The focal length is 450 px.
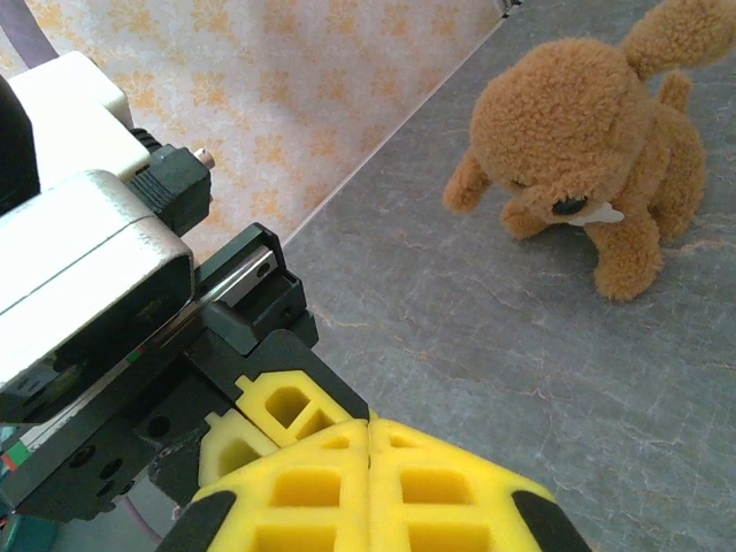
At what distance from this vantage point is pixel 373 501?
0.204 feet

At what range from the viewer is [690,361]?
0.344 m

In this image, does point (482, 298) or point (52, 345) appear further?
point (482, 298)

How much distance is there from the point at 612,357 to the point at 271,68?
58.0cm

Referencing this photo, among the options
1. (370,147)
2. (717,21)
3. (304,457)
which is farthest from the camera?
(370,147)

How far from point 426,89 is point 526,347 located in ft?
1.782

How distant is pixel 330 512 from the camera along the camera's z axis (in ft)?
0.198

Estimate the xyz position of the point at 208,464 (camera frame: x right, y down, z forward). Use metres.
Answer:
(-0.043, 0.051, 0.118)

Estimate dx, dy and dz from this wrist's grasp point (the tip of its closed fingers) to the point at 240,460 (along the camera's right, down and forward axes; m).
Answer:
(-0.037, 0.017, 0.030)

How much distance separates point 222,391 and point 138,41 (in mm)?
601

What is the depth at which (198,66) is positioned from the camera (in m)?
0.609

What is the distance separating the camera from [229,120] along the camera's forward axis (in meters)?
0.664

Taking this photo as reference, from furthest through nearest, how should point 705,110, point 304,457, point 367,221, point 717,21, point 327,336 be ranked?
point 367,221 > point 327,336 > point 705,110 > point 717,21 > point 304,457

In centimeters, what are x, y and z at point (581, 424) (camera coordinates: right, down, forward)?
(17.0, 12.4, 36.4)

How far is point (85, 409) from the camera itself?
0.388 ft

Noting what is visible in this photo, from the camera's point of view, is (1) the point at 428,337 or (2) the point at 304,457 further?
(1) the point at 428,337

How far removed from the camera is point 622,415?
0.352 meters

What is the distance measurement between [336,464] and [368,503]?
0.037 ft

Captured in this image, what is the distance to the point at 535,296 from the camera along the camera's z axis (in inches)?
17.44

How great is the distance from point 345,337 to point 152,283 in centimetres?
47.2

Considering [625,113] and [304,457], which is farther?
[625,113]

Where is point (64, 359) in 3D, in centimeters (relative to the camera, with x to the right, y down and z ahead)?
(-5.9, 1.7, 8.6)

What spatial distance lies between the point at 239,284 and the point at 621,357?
34.3cm

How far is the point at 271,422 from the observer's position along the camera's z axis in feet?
0.405

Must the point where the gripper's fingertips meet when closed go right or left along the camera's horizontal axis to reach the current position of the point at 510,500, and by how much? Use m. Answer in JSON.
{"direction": "right", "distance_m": 0.019}

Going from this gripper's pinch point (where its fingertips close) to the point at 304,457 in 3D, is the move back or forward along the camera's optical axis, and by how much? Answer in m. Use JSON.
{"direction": "back", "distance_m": 0.019}

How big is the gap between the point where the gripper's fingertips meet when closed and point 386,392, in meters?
0.400
